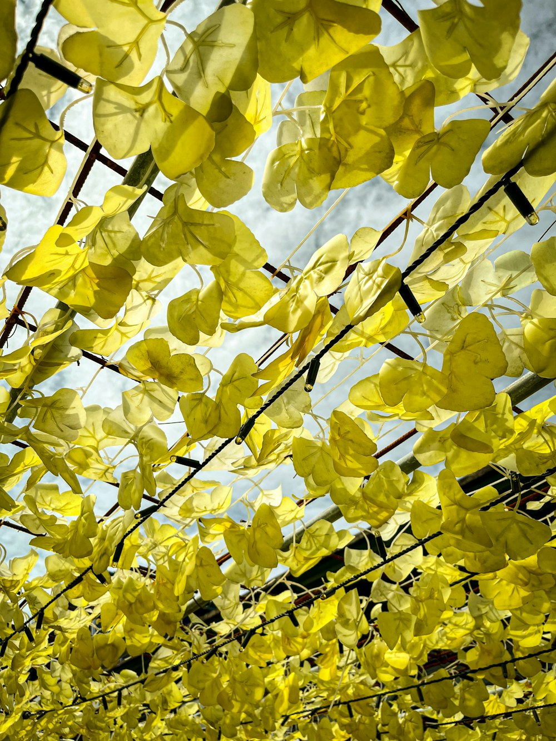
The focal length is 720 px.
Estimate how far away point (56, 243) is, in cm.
51.1
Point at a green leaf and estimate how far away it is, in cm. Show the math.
Location: (150, 126)
Endpoints: (94, 99), (208, 153)
Apparent size = √((208 - 94)² + (153 - 99)²) = 126 px
Physical size ≈ 7.5 cm
Depth = focal length × physical size / apparent size = 720 × 7.5 / 126 = 42.9 cm
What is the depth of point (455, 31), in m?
0.410
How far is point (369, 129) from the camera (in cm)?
44.1
